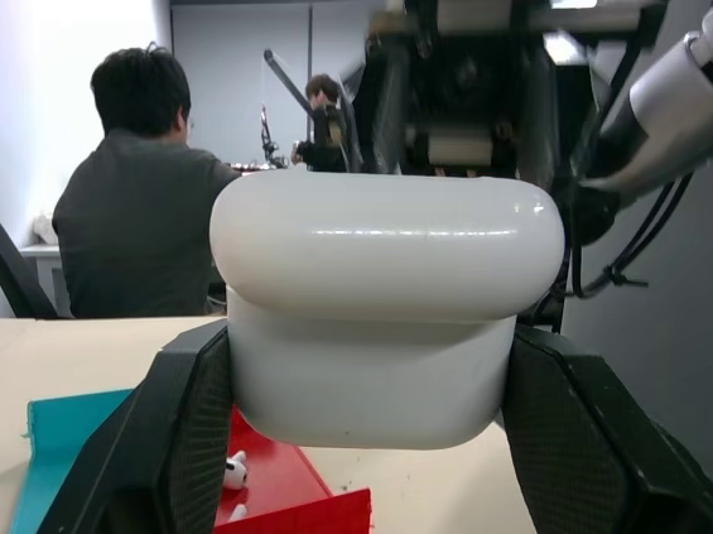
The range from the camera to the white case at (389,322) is 8.3 cm.
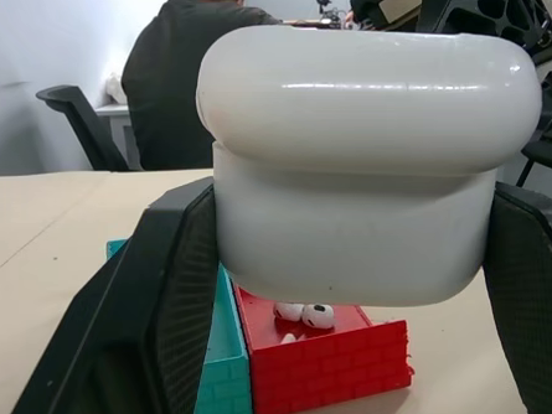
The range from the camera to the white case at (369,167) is 8.0 cm.
